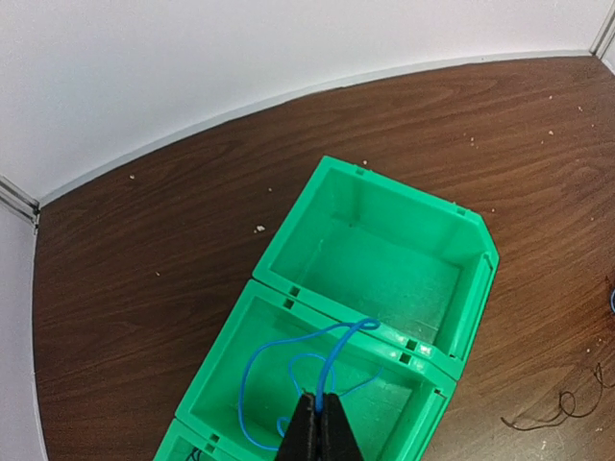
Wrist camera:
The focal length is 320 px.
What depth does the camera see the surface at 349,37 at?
~375 mm
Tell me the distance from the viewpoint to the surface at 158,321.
~309 mm
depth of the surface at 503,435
~230 mm
